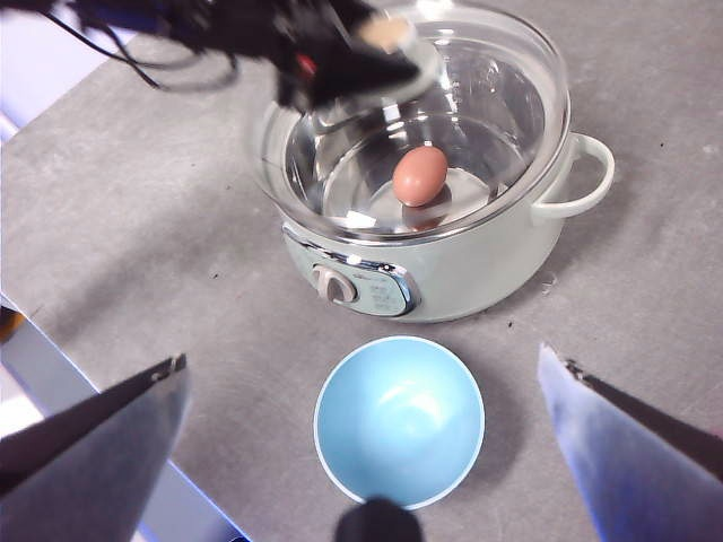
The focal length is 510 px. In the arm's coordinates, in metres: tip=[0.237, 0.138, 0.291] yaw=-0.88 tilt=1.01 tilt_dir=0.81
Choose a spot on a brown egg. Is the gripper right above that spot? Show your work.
Brown egg: pixel (419, 175)
Where the gripper would land: (439, 540)
Error right in the picture ≈ 0.008 m (as if seen from straight overhead; perspective puts the point's pixel left of the landing spot)
Error up in the picture ≈ 0.258 m
Picture right, in the arm's axes = (cos(yaw), sin(yaw)) = (cos(-0.88), sin(-0.88)) = (0.637, -0.771)
Picture up, in the arm's axes = (-sin(yaw), cos(yaw)) = (0.771, 0.637)
Move = error right * picture right + error up * picture up = 0.008 * (0.637, -0.771) + 0.258 * (0.771, 0.637) = (0.204, 0.158) m
Target = tip + move = (0.237, 0.138) + (0.204, 0.158) = (0.441, 0.296) m
Distance to move = sqrt(0.204^2 + 0.158^2) = 0.258 m
Lined up (within 0.02 m)? 0.258 >= 0.02, so no
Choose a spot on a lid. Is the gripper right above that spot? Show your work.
Lid: pixel (296, 137)
Where the gripper would land: (439, 540)
Error right in the picture ≈ -0.094 m
Error up in the picture ≈ 0.294 m
Picture right, in the arm's axes = (cos(yaw), sin(yaw)) = (cos(-0.88), sin(-0.88)) = (0.637, -0.771)
Picture up, in the arm's axes = (-sin(yaw), cos(yaw)) = (0.771, 0.637)
Move = error right * picture right + error up * picture up = -0.094 * (0.637, -0.771) + 0.294 * (0.771, 0.637) = (0.167, 0.260) m
Target = tip + move = (0.237, 0.138) + (0.167, 0.260) = (0.404, 0.398) m
Distance to move = sqrt(0.167^2 + 0.260^2) = 0.309 m
Lined up (within 0.02 m)? 0.309 >= 0.02, so no
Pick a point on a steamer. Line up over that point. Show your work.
Steamer: pixel (487, 255)
Where the gripper would land: (439, 540)
Error right in the picture ≈ 0.052 m
Error up in the picture ≈ 0.160 m
Picture right, in the arm's axes = (cos(yaw), sin(yaw)) = (cos(-0.88), sin(-0.88)) = (0.637, -0.771)
Picture up, in the arm's axes = (-sin(yaw), cos(yaw)) = (0.771, 0.637)
Move = error right * picture right + error up * picture up = 0.052 * (0.637, -0.771) + 0.160 * (0.771, 0.637) = (0.156, 0.062) m
Target = tip + move = (0.237, 0.138) + (0.156, 0.062) = (0.393, 0.200) m
Distance to move = sqrt(0.156^2 + 0.062^2) = 0.168 m
Lined up before moving (within 0.02 m)? 0.168 >= 0.02, so no
